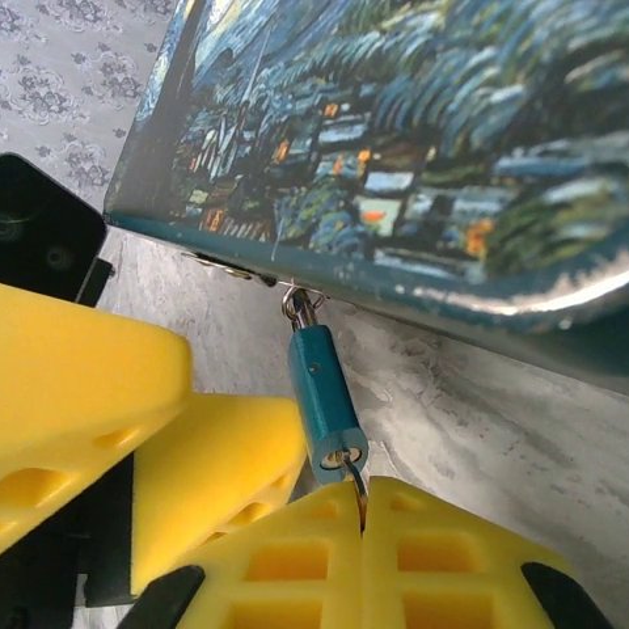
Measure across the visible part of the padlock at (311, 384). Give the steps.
Actual span: about 1.0 cm
Endpoints: (293, 389), (344, 377)
Span in the image = sqrt((344 - 293)^2 + (389 - 377)^2) = 52 px
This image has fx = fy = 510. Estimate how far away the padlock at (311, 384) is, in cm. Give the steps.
Depth = focal length * actual span / span in the image = 510 * 1.0 / 52 = 9.8 cm
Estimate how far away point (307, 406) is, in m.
0.096
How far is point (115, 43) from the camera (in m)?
0.598
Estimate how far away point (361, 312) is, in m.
0.167
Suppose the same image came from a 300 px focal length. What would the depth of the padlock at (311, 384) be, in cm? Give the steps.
Depth = focal length * actual span / span in the image = 300 * 1.0 / 52 = 5.8 cm
